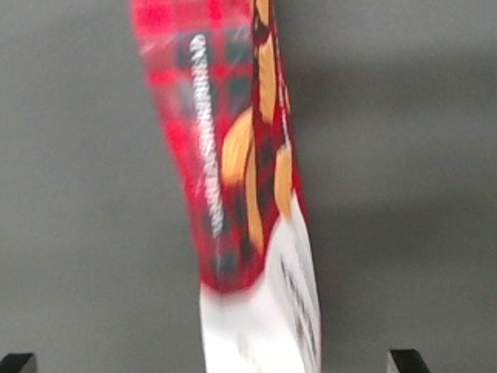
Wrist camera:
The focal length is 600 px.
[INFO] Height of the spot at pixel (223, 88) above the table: 97 mm
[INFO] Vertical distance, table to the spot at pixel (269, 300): 89 mm
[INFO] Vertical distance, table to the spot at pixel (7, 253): 0 mm
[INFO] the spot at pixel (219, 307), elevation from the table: 95 mm
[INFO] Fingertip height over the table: 161 mm
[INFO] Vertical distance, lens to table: 297 mm
